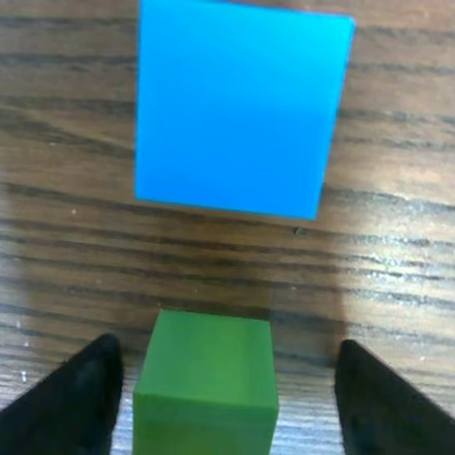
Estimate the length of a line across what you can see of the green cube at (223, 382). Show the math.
Physical span ≈ 2.5 cm
Opposite edges: (138, 382), (274, 382)
Span in pixels = 274 - 138 = 136 px
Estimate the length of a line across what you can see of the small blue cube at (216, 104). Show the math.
Physical span ≈ 2.6 cm
Opposite edges: (138, 95), (335, 119)
Span in pixels = √((335 - 138)² + (119 - 95)²) = 198 px
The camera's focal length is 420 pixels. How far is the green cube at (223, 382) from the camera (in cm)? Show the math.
Depth = focal length · physical span / span in pixels = 420 · 2.5 / 136 = 7.7 cm
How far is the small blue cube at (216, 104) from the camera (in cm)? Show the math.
Depth = focal length · physical span / span in pixels = 420 · 2.6 / 198 = 5.5 cm
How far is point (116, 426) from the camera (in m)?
0.09
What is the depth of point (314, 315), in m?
0.10
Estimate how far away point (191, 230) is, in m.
0.09
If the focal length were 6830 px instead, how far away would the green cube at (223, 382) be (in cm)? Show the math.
Depth = focal length · physical span / span in pixels = 6830 · 2.5 / 136 = 125.6 cm
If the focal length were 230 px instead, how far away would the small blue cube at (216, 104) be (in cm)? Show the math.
Depth = focal length · physical span / span in pixels = 230 · 2.6 / 198 = 3.0 cm
